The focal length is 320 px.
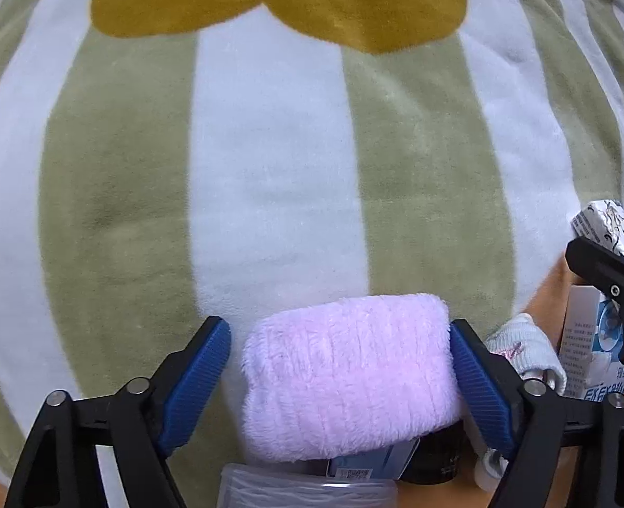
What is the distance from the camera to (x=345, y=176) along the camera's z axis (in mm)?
128

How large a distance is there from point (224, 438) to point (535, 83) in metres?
0.245

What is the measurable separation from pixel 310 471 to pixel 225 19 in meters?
0.216

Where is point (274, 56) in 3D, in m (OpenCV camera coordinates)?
(-0.019, -0.090, 0.127)

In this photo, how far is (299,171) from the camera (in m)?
0.127

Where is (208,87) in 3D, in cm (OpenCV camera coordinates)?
(-4.6, -7.2, 12.3)

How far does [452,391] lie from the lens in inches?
3.86

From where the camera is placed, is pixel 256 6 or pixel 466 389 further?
pixel 256 6

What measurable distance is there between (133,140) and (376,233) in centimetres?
11.2

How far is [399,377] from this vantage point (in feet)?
0.328

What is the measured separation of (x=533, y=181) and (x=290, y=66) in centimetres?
13.1

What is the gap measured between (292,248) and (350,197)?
0.031m

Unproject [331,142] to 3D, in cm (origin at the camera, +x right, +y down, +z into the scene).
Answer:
(0.8, -4.6, 12.8)

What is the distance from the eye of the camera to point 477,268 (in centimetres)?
12.7

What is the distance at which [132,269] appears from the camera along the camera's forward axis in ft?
0.393

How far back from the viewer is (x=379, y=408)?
97mm

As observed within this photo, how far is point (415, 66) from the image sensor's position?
132mm

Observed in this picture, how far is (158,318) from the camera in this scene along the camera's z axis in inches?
4.72

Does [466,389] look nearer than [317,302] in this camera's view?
Yes

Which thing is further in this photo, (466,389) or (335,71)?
(335,71)

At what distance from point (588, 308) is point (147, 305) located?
208mm
